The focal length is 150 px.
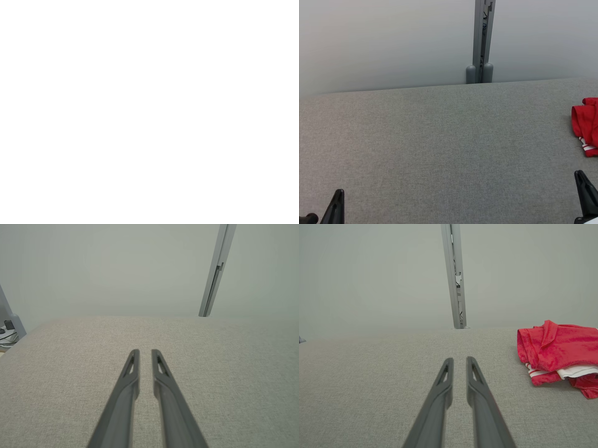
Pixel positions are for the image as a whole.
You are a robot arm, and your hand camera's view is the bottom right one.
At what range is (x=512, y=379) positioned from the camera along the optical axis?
0.270 meters

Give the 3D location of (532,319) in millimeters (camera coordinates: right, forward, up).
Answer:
(412, 739, 81)

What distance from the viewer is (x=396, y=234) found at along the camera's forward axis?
663 millimetres

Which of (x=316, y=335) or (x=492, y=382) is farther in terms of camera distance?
(x=316, y=335)

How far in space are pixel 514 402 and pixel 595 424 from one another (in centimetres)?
10.9

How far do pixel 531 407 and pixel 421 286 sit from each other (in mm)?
675

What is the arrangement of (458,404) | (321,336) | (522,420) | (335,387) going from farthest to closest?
(321,336) > (335,387) > (458,404) > (522,420)

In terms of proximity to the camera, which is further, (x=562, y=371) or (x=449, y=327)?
(x=449, y=327)

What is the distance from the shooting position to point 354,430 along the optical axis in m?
0.227

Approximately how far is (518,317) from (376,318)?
2.405ft

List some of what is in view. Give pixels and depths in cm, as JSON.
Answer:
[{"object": "garment", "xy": [582, 354], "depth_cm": 22.6}]

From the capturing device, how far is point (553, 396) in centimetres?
23.1

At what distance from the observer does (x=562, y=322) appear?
71.5cm

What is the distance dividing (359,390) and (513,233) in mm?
726

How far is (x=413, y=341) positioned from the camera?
452 millimetres

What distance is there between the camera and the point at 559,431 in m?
0.185

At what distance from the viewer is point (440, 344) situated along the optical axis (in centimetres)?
41.4

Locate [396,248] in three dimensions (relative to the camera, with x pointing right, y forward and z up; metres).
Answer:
(-0.217, 0.685, 0.369)
